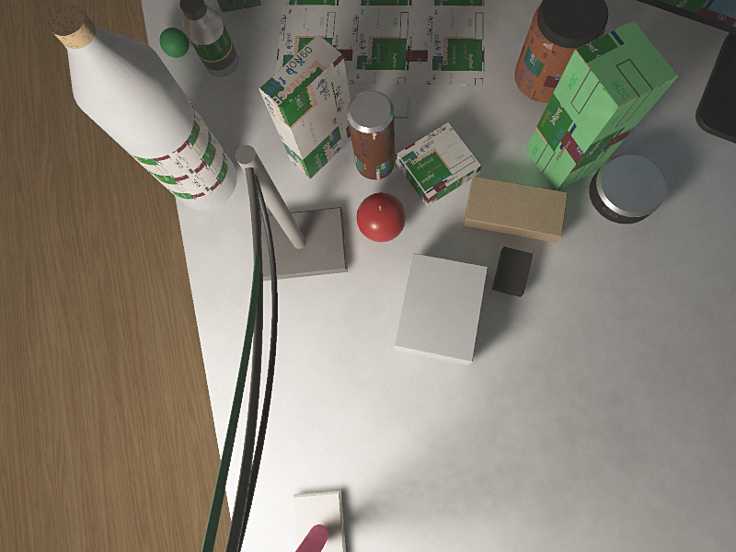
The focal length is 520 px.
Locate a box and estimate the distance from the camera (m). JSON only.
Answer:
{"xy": [438, 164], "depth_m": 0.676}

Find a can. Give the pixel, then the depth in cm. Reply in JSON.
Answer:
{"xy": [627, 189], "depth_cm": 64.6}

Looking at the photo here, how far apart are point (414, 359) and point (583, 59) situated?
374 mm

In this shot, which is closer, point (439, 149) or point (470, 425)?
point (470, 425)

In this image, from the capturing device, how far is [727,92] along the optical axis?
696 millimetres

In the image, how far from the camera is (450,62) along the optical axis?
29.20 inches

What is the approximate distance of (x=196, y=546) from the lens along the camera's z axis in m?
1.272

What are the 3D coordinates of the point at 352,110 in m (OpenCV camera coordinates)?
(-0.017, -0.184, 0.583)

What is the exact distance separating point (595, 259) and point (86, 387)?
1291 mm

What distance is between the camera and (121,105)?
1.559 feet

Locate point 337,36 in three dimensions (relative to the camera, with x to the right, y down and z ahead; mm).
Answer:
(-45, -349, 762)

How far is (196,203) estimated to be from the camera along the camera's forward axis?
687mm

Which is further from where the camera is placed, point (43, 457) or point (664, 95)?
point (43, 457)

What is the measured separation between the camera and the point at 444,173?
26.49 inches

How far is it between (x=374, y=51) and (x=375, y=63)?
21 mm

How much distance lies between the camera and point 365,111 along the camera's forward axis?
0.582 metres

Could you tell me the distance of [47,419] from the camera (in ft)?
4.480

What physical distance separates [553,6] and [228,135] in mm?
445

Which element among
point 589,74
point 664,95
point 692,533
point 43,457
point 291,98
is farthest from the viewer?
point 43,457
